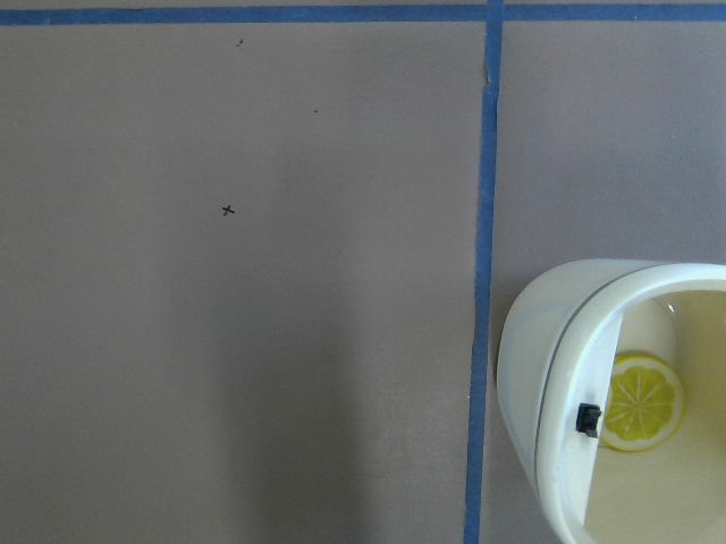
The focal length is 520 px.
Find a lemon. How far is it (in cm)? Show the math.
Pixel: (643, 401)
Opposite edges: (638, 451), (655, 357)
Span in the image = sqrt((655 - 638)^2 + (451 - 357)^2) = 96 px
Actual span ≈ 6.0 cm
Depth = focal length * actual span / span in the image = 520 * 6.0 / 96 = 32.5 cm
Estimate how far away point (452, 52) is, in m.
0.326
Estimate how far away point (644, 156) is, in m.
0.323
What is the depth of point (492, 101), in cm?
32.7
